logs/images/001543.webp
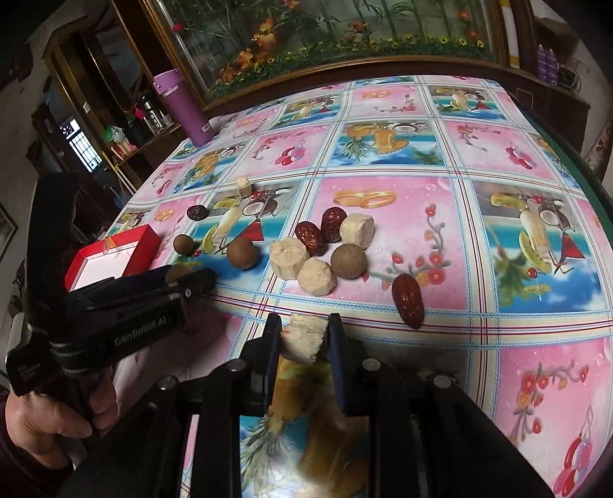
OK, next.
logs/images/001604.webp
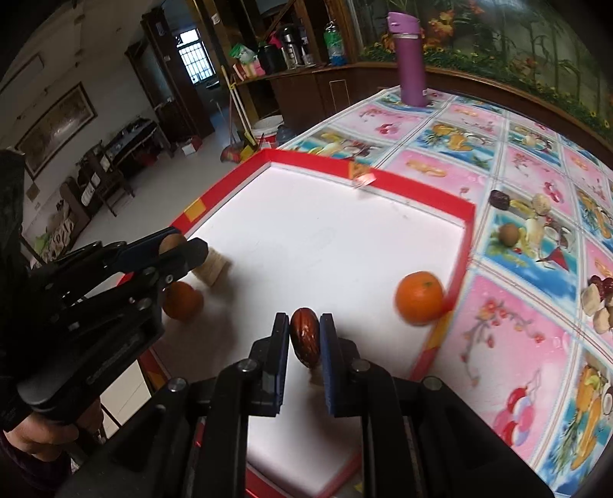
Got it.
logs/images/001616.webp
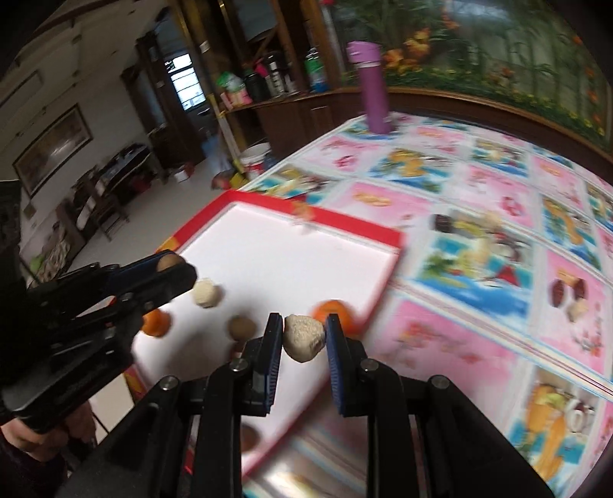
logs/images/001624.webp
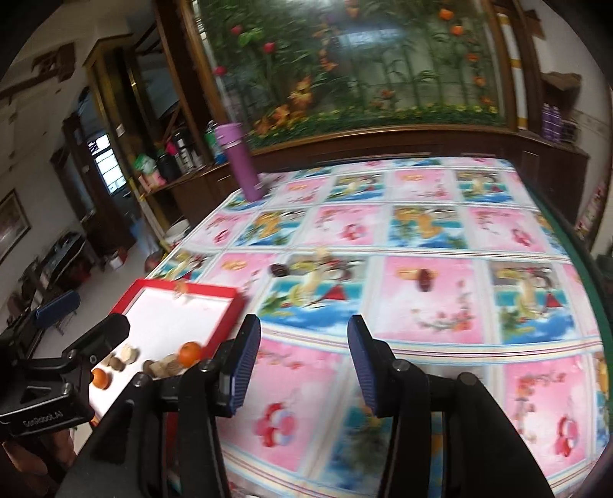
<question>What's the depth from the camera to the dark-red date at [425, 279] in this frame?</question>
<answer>roughly 25.9cm</answer>
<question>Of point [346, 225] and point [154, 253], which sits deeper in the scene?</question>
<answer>point [154, 253]</answer>
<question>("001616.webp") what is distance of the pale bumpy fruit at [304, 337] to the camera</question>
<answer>roughly 11.2cm</answer>
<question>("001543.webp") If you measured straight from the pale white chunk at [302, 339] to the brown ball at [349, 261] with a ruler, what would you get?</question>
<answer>roughly 5.7cm</answer>
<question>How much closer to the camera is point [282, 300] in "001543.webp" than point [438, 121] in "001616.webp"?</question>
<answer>28.7cm</answer>
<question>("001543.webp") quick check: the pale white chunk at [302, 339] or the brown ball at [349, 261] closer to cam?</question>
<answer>the pale white chunk</answer>
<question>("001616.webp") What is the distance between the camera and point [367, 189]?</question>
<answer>roughly 31.3cm</answer>
